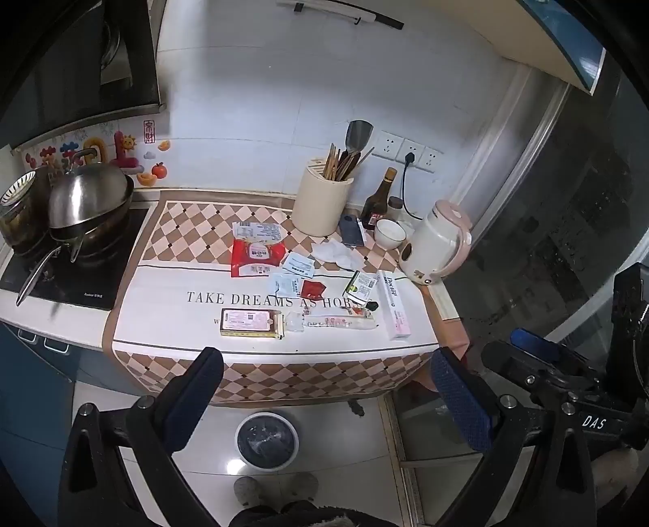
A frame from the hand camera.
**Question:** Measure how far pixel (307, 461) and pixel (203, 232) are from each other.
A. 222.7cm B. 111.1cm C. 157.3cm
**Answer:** B. 111.1cm

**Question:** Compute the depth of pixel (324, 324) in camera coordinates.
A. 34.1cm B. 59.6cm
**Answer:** B. 59.6cm

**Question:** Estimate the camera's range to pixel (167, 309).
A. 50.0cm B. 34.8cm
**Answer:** A. 50.0cm

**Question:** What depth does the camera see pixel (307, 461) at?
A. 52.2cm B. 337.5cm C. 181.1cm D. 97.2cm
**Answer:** D. 97.2cm

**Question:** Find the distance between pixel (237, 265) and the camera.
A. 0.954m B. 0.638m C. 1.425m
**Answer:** B. 0.638m

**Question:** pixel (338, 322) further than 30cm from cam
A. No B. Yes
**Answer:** B. Yes

